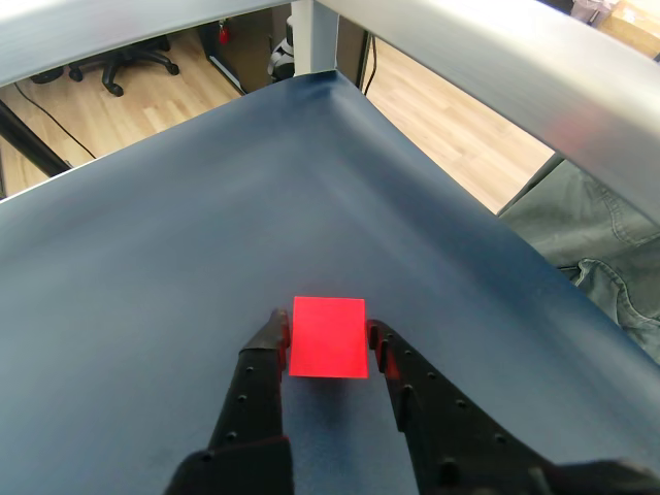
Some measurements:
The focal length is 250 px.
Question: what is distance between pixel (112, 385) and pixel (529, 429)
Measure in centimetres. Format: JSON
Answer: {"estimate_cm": 21.9}

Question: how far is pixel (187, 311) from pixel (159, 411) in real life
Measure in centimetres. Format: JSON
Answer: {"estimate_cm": 5.0}

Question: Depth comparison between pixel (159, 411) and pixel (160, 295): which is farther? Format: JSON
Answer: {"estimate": "pixel (160, 295)"}

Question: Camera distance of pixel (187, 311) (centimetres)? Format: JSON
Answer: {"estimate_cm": 14.8}

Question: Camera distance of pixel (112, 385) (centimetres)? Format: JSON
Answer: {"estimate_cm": 13.3}

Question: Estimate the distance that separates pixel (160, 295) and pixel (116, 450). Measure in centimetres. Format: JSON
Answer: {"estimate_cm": 7.6}

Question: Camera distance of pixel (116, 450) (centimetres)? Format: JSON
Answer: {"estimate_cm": 12.2}

